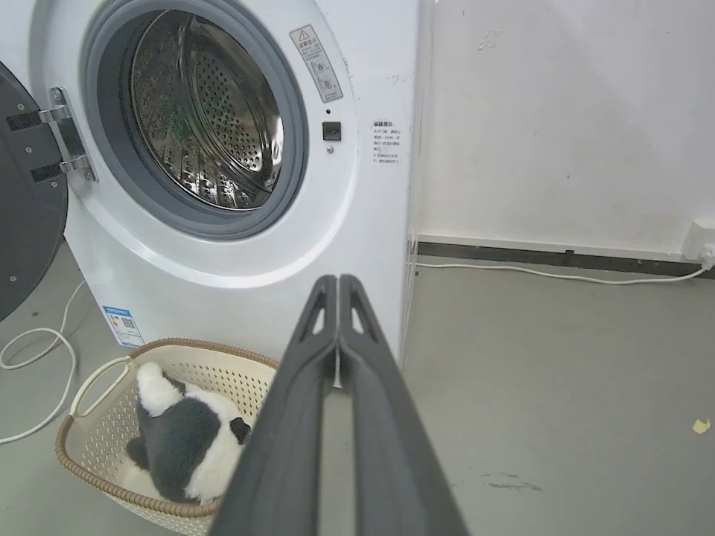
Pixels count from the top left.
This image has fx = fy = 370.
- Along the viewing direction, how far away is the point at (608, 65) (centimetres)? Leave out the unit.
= 77.6
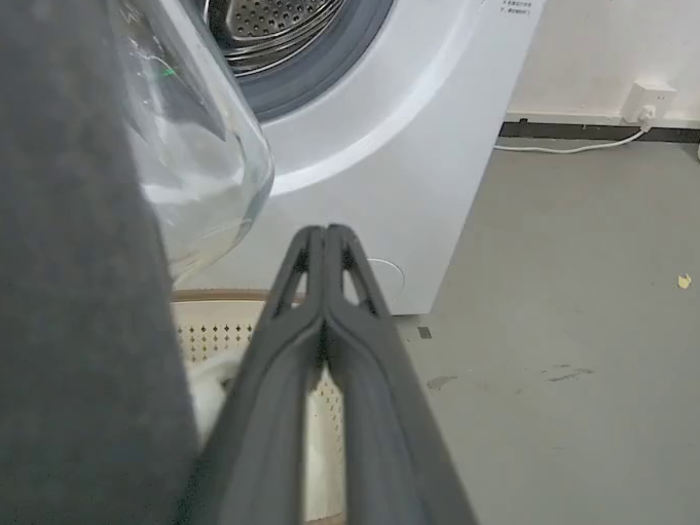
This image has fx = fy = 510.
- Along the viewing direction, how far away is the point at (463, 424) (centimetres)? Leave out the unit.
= 65.8
